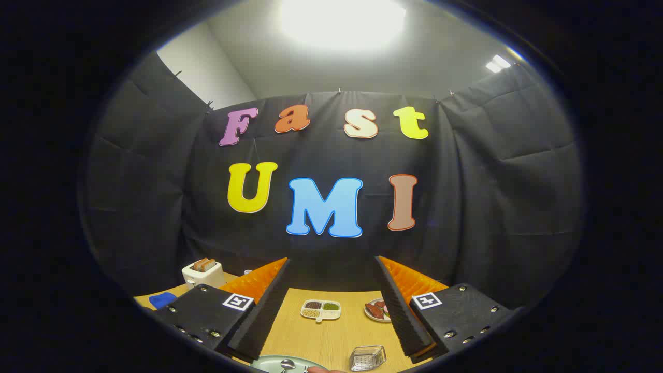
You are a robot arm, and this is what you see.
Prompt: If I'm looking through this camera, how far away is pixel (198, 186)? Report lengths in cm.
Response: around 65.2 centimeters

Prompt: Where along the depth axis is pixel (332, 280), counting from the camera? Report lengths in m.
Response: around 0.625 meters

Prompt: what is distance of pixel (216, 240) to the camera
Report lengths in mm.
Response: around 630 millimeters

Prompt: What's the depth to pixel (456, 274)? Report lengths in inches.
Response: around 22.5 inches

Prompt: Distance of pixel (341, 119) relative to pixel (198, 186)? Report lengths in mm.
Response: around 816 millimeters

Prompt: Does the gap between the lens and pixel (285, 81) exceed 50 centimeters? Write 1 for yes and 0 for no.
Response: 1

